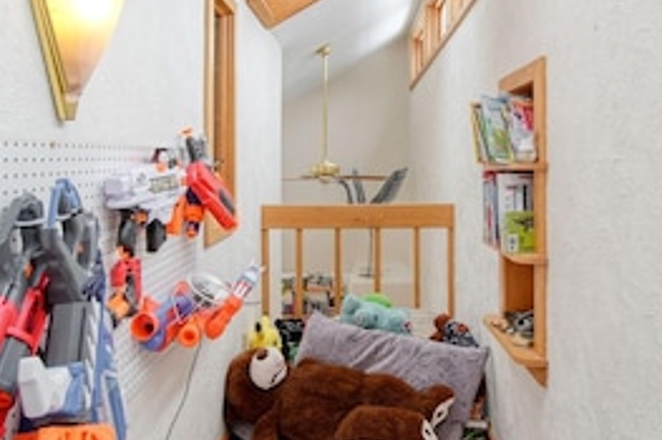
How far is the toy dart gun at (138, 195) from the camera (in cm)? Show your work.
Endpoints: (155, 149), (155, 254)
Physical size ≈ 22.1 cm
Size in pixels = 254 − 149 = 105 px
Focal length ≈ 520 px
Depth = focal length × physical size ÷ size in pixels = 520 × 22.1 ÷ 105 = 109.4 cm
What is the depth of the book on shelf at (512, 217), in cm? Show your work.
Endpoints: (508, 171), (508, 253)
Physical size ≈ 23.8 cm
Size in pixels = 253 − 171 = 82 px
Depth = focal length × physical size ÷ size in pixels = 520 × 23.8 ÷ 82 = 150.9 cm
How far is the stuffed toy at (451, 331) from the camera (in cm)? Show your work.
Endpoints: (430, 335), (478, 345)
Physical size ≈ 22.0 cm
Size in pixels = √((478 − 430)² + (345 − 335)²) = 49 px
Depth = focal length × physical size ÷ size in pixels = 520 × 22.0 ÷ 49 = 233.5 cm
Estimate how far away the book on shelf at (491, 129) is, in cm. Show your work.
Endpoints: (490, 95), (495, 162)
Physical size ≈ 19.8 cm
Size in pixels = √((495 − 490)² + (162 − 95)²) = 67 px
Depth = focal length × physical size ÷ size in pixels = 520 × 19.8 ÷ 67 = 153.7 cm
